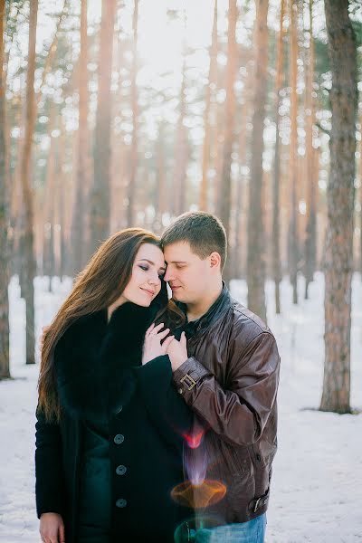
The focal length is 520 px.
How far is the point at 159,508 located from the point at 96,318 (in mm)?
904

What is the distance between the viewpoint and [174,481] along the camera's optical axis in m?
2.35

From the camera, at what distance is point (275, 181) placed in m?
18.3

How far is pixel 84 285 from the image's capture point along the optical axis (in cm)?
262

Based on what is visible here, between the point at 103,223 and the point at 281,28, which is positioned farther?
the point at 281,28

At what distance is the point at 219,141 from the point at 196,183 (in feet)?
72.7

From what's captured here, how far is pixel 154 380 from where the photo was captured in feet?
7.50

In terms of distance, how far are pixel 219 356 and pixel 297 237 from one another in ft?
61.7

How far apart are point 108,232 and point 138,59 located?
12895 millimetres

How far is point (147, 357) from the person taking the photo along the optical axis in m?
2.39

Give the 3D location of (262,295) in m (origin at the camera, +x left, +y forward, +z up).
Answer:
(-1.87, 11.98, -0.55)

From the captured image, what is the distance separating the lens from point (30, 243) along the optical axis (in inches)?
446

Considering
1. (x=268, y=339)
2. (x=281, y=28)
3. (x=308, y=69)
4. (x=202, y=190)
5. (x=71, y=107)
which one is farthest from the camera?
(x=71, y=107)

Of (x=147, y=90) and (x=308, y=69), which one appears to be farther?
(x=147, y=90)

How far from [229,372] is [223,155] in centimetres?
1058

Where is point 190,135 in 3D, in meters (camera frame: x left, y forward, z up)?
(-0.56, 30.97, 8.04)

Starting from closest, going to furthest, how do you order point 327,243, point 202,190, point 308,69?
point 327,243 < point 202,190 < point 308,69

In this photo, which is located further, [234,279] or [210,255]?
[234,279]

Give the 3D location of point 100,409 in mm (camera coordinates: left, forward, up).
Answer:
(357, 2312, -609)

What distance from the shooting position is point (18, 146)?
22375 millimetres

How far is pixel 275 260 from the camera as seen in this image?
58.6 feet

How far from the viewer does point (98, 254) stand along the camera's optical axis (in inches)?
104

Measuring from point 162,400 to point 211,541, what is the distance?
2.33 ft
